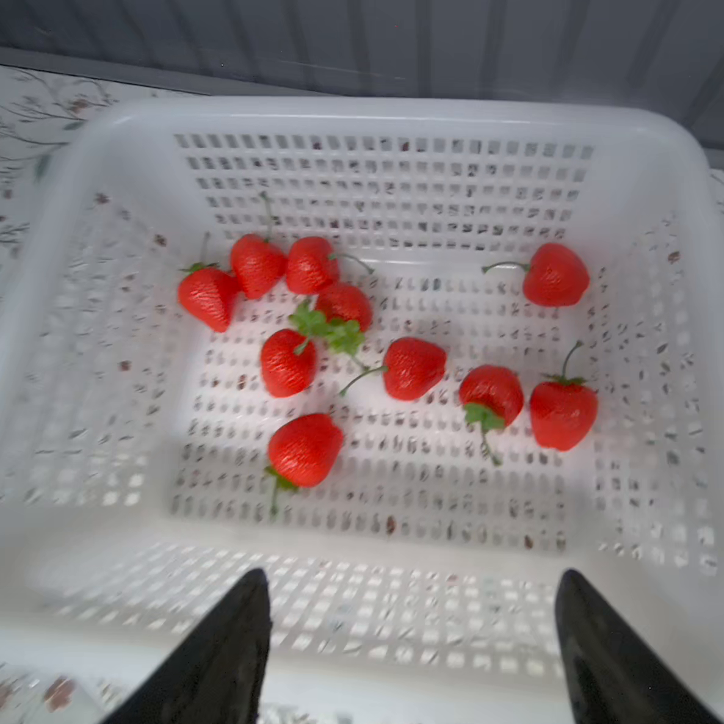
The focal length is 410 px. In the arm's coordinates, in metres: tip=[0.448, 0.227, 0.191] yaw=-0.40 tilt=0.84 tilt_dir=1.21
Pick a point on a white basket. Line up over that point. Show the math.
White basket: pixel (94, 522)
Where the gripper would land: (430, 556)
Gap right in the picture ≈ -0.194 m
Gap up in the picture ≈ 0.016 m
Picture right, in the arm's axes = (cos(yaw), sin(yaw)) = (cos(-0.40), sin(-0.40)) = (0.921, -0.389)
Picture up, in the arm's axes = (-sin(yaw), cos(yaw)) = (0.389, 0.921)
Move = gap right × picture right + gap up × picture up = -0.194 × (0.921, -0.389) + 0.016 × (0.389, 0.921) = (-0.172, 0.090) m
Target = tip + move = (0.448, 0.227) + (-0.172, 0.090) = (0.276, 0.317) m
Length of the move = √((-0.172)² + 0.090²) = 0.194 m
Lined up to begin with (within 0.02 m)? 0.194 ≥ 0.02, so no
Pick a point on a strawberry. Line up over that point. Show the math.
Strawberry: pixel (554, 281)
Where the gripper would land: (430, 556)
Gap right in the picture ≈ 0.083 m
Gap up in the picture ≈ 0.158 m
Picture right, in the arm's axes = (cos(yaw), sin(yaw)) = (cos(-0.40), sin(-0.40)) = (0.921, -0.389)
Picture up, in the arm's axes = (-sin(yaw), cos(yaw)) = (0.389, 0.921)
Move = gap right × picture right + gap up × picture up = 0.083 × (0.921, -0.389) + 0.158 × (0.389, 0.921) = (0.138, 0.113) m
Target = tip + move = (0.448, 0.227) + (0.138, 0.113) = (0.586, 0.340) m
Length of the move = √(0.138² + 0.113²) = 0.178 m
Lined up to begin with (within 0.02 m)? 0.178 ≥ 0.02, so no
